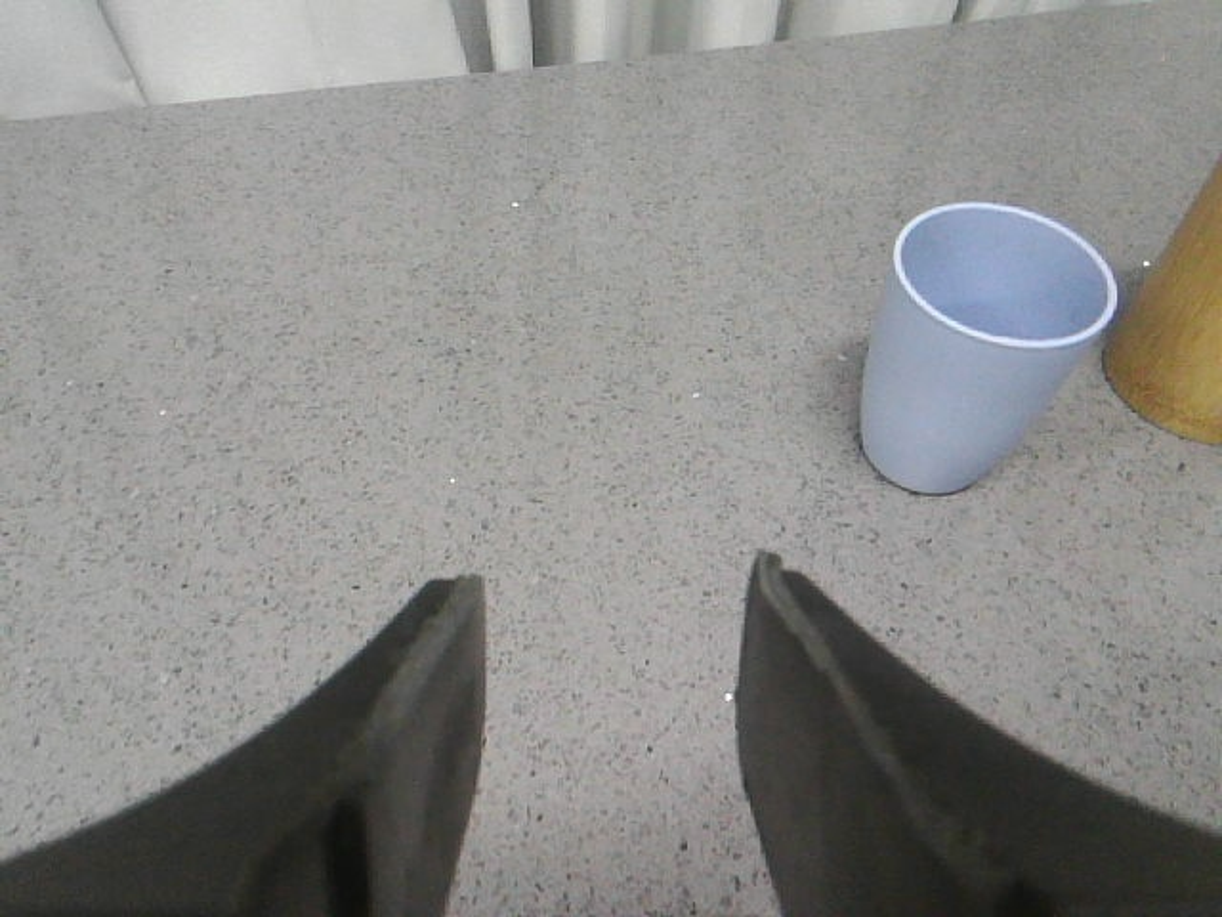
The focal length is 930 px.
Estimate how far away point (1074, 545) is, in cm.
38.7
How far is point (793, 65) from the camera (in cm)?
63.1
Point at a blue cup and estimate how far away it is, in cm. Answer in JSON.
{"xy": [986, 348], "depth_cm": 31.5}
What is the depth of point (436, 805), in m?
0.094
